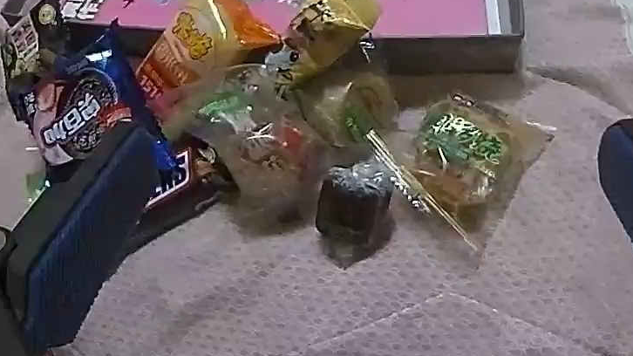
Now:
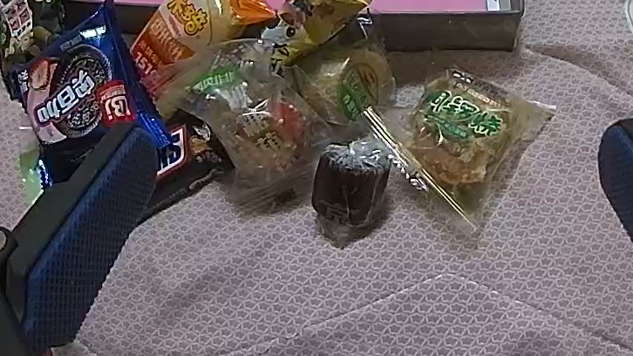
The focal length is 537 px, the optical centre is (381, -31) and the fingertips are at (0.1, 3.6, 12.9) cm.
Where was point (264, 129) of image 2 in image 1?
[269, 152]
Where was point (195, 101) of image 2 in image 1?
[201, 124]
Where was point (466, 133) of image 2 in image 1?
[467, 155]
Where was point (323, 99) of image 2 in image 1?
[327, 123]
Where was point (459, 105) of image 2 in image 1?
[461, 126]
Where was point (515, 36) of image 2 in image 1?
[516, 58]
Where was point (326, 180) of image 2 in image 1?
[329, 202]
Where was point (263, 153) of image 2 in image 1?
[268, 175]
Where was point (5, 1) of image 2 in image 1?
[11, 23]
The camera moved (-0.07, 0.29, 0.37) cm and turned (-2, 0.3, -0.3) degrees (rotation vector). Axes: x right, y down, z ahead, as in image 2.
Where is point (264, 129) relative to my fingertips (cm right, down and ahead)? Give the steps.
Match in image 1: (269, 152)
Lens distortion: small
Corrected for the turn = (269, 152) rotated by (2, -0.3, 0.3) degrees = (266, 131)
Shift in x = 266 − 264 = 2 px, too small to triangulate
Depth ≈ 19.6 cm
Right of the camera ≈ -4.5 cm
Down from the camera ≈ 6.1 cm
Offset = (right, down, depth) − fingertips = (-4.5, 6.1, 19.6) − (0.1, 3.6, 12.9) = (-4.6, 2.5, 6.7) cm
Between the fingers? no
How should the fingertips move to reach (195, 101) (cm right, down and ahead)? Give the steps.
Match in image 1: (201, 124)
Lens distortion: too large to triangulate
Depth ≈ 19.9 cm
Right of the camera ≈ -7.3 cm
Down from the camera ≈ 5.2 cm
Offset = (right, down, depth) − fingertips = (-7.3, 5.2, 19.9) − (0.1, 3.6, 12.9) = (-7.4, 1.6, 7.0) cm
Between the fingers? no
